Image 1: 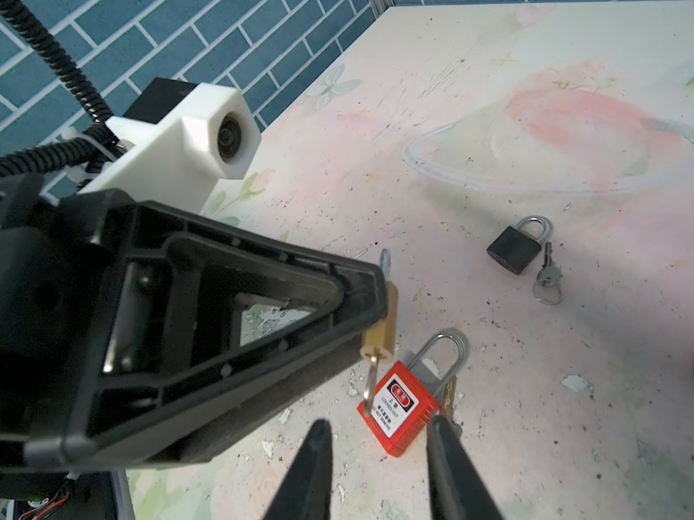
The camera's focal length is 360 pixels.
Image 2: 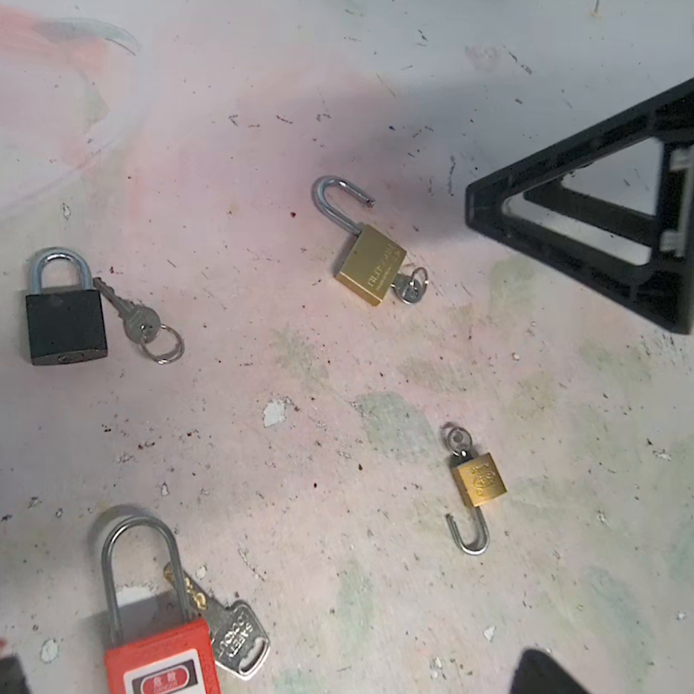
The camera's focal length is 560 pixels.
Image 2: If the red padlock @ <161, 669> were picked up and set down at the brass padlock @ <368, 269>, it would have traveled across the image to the right.
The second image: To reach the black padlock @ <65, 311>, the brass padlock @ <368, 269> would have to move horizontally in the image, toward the left.
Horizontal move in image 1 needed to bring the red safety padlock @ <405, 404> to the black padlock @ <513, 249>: right.
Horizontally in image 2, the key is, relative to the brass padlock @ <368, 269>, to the left.
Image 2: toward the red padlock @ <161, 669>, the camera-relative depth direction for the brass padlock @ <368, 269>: closer
